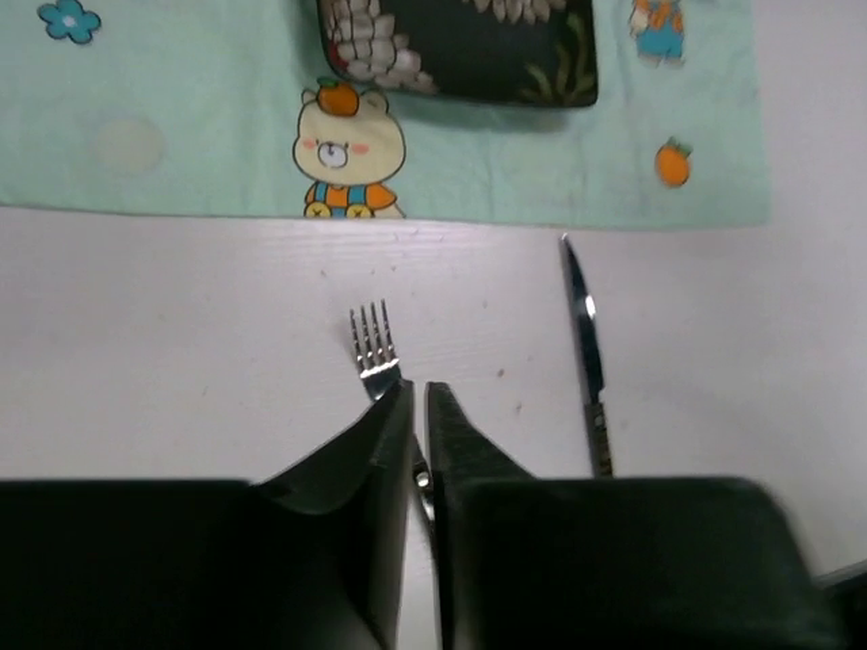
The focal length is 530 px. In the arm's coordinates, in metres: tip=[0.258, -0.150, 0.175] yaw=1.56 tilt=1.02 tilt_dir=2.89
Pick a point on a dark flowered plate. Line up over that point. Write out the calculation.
Dark flowered plate: at (485, 50)
Where the gripper would land: (322, 386)
Offset right in the image ≈ 0.102 m
Offset up in the image ≈ 0.220 m
Image right, in the arm's axes = (cos(yaw), sin(yaw)) = (cos(1.56), sin(1.56)) = (0.011, 1.000)
Image up, in the arm's axes = (-sin(yaw), cos(yaw)) = (-1.000, 0.011)
Move = offset right * image right + offset up * image up = 0.102 * (0.011, 1.000) + 0.220 * (-1.000, 0.011) = (-0.219, 0.104) m
Goal = tip + move = (0.258, -0.150) + (-0.219, 0.104) = (0.039, -0.046) m
Length of the move = sqrt((-0.219)^2 + 0.104^2) = 0.242 m
Already lined up (within 0.02 m)? 0.242 >= 0.02, so no
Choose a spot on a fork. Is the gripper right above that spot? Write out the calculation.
Fork: at (377, 362)
Where the gripper would land: (322, 386)
Offset right in the image ≈ 0.033 m
Offset up in the image ≈ 0.013 m
Image right, in the arm's axes = (cos(yaw), sin(yaw)) = (cos(1.56), sin(1.56)) = (0.011, 1.000)
Image up, in the arm's axes = (-sin(yaw), cos(yaw)) = (-1.000, 0.011)
Move = offset right * image right + offset up * image up = 0.033 * (0.011, 1.000) + 0.013 * (-1.000, 0.011) = (-0.013, 0.033) m
Goal = tip + move = (0.258, -0.150) + (-0.013, 0.033) = (0.245, -0.117) m
Length of the move = sqrt((-0.013)^2 + 0.033^2) = 0.035 m
Lined up (within 0.02 m)? 0.035 >= 0.02, so no
